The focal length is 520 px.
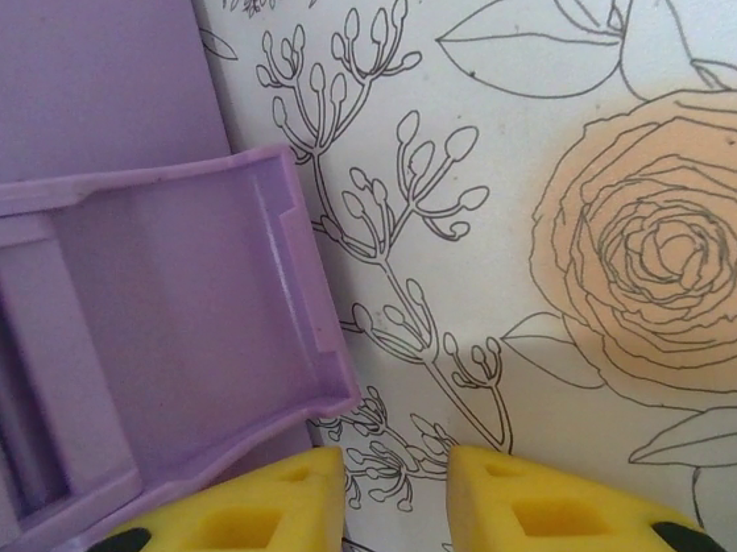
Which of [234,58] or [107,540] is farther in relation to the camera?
[234,58]

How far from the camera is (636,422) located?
70 mm

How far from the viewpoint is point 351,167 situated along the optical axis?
3.57 inches

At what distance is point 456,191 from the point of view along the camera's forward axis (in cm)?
7.9

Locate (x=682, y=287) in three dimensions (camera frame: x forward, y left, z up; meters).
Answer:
(0.063, -0.040, -0.001)

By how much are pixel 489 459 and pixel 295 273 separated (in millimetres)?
45

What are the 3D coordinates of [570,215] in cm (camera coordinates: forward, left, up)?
(7.0, -2.8, 0.8)

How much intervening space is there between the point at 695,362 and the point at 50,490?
83 mm

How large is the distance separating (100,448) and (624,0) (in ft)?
0.28

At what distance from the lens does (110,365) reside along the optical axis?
0.244 feet

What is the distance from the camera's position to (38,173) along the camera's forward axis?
79 millimetres

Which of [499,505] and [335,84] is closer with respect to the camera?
[499,505]

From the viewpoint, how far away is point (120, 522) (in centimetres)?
6.8

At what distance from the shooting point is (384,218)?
89 mm

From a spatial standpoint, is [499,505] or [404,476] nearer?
[499,505]

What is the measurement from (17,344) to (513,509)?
0.07 metres

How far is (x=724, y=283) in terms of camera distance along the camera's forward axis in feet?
0.20

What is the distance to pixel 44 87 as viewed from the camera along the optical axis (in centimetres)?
8.0

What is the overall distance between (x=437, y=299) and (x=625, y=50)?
45 millimetres

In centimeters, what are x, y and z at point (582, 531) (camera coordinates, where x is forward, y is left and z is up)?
(6.8, -2.9, -3.5)

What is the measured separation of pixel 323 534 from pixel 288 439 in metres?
0.03
